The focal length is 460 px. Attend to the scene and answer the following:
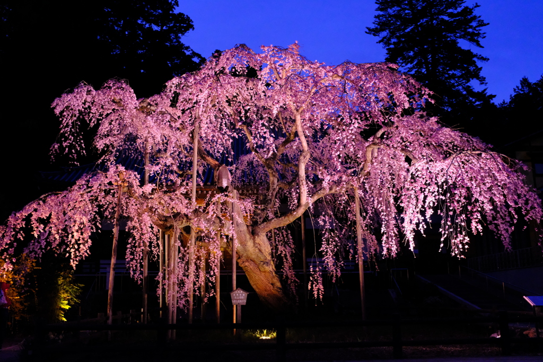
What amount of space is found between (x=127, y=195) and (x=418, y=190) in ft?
20.2

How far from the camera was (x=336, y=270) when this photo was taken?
38.4ft

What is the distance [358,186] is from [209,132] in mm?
3623

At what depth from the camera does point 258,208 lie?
12.9 meters

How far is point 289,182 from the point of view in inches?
468

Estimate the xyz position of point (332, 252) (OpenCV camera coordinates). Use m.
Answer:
(1.50, 1.76, 11.30)

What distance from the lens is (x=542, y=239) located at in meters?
8.69

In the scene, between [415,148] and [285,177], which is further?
[285,177]

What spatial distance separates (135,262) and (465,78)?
26.5 m

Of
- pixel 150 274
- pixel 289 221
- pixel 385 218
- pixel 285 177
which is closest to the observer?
pixel 385 218

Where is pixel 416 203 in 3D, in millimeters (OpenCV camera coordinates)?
(2735, 420, 8641)

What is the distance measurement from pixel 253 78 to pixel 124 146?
3.83m

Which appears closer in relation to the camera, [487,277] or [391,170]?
[391,170]

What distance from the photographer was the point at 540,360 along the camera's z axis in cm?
737

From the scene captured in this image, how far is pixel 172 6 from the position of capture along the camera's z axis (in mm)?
29422

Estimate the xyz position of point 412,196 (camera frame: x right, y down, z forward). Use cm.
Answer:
(262, 29, 848)

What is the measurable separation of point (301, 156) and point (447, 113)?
2158cm

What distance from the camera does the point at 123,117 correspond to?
10.4 metres

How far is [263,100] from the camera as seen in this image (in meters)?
10.1

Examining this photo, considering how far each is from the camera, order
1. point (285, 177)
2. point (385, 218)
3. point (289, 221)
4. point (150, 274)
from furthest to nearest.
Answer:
point (150, 274), point (285, 177), point (289, 221), point (385, 218)

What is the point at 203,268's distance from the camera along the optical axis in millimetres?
12203

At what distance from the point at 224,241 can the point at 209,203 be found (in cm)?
148

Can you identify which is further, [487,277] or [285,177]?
[487,277]
